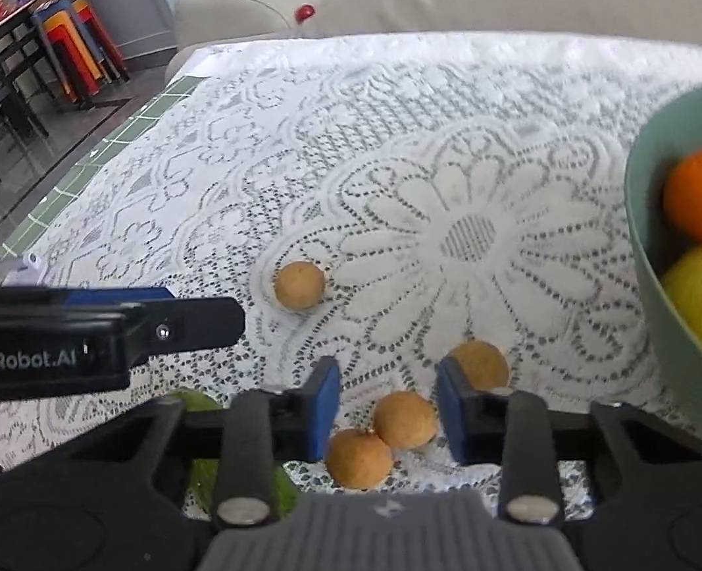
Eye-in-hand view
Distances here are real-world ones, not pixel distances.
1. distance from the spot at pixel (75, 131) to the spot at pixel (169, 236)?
2431 millimeters
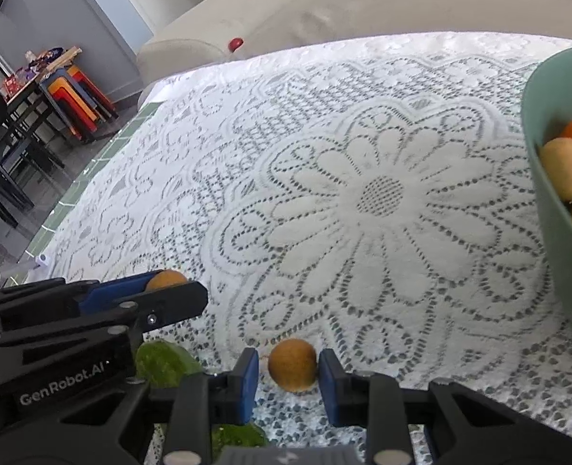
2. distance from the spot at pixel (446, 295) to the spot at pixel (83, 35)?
2707 millimeters
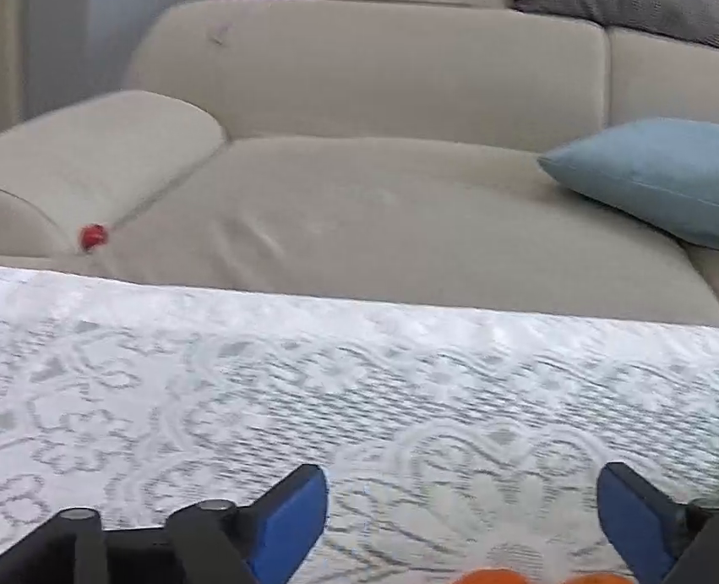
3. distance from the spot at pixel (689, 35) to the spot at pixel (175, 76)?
1073 millimeters
